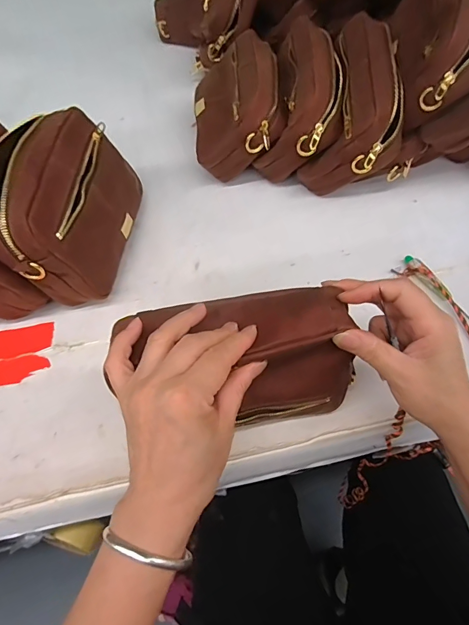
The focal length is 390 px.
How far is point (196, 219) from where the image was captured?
0.52m

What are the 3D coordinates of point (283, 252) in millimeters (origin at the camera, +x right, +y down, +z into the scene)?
(60, -70, 480)

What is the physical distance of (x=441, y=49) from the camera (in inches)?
16.60

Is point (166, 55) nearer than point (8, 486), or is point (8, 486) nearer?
point (8, 486)

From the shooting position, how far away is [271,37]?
2.146 feet

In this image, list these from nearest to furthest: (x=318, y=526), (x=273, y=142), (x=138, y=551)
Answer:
(x=138, y=551) < (x=273, y=142) < (x=318, y=526)

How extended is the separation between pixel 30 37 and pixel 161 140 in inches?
15.92

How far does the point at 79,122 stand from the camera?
45.2 centimetres

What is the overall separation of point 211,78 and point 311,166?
21.5 centimetres

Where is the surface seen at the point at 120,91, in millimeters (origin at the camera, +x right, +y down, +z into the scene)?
(-187, -364, 714)

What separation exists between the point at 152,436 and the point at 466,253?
42.4 cm

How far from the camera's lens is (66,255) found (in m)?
0.40

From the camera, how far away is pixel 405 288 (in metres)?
0.27

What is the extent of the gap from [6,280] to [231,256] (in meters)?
0.24

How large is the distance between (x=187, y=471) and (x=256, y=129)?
403 millimetres

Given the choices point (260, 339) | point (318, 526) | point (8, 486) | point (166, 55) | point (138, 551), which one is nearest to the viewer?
point (138, 551)

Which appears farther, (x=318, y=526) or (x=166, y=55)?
(x=318, y=526)

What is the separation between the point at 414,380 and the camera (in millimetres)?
269

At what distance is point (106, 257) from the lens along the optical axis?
44.1 centimetres

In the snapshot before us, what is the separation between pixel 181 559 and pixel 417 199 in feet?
1.61

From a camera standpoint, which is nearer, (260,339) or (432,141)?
(260,339)

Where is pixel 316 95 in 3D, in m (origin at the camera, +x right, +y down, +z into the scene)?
(0.095, -0.243, 0.471)

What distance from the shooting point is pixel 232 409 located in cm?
26.2
